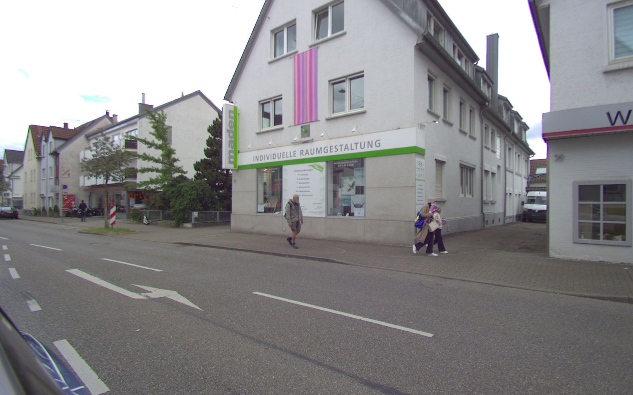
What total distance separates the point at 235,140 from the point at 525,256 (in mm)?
12875

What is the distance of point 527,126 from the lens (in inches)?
1238

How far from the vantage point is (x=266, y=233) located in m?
15.0

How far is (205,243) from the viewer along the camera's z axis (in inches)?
499

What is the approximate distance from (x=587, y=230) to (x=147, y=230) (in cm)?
1977

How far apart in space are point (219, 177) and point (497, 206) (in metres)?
17.8

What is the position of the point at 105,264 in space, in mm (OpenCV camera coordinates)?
(-5209, 1669, 8327)

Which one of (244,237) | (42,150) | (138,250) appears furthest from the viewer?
(42,150)

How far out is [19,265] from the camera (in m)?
8.23

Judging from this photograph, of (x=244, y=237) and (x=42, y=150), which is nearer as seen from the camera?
(x=244, y=237)

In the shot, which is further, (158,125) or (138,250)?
(158,125)

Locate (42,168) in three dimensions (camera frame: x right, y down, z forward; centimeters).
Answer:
(-3492, -359, 4272)

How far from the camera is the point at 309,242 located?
12410 millimetres

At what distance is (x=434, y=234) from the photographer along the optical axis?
29.8 feet

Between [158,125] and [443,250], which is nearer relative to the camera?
[443,250]

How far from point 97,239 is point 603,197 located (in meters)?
19.2

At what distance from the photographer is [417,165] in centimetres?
1068

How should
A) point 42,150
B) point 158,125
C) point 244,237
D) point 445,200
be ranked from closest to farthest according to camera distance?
point 445,200
point 244,237
point 158,125
point 42,150

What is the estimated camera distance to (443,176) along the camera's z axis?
518 inches

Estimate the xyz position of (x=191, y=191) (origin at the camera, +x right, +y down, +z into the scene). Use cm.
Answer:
(-729, -28, 1999)

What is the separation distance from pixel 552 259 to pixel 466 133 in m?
8.58

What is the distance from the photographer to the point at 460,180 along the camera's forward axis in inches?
575

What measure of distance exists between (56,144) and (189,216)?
1229 inches
